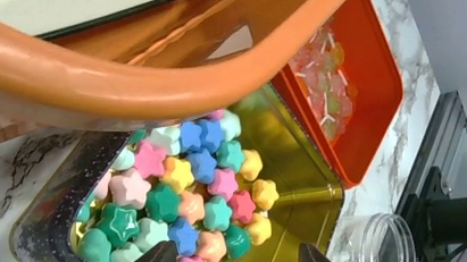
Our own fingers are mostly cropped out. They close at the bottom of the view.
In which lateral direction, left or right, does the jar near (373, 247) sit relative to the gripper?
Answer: Right.
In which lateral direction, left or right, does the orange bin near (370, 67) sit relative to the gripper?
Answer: Right.
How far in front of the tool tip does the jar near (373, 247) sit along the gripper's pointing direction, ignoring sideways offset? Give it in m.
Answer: About 0.159 m.
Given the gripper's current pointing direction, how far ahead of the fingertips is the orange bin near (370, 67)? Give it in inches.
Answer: About 12.6 in.
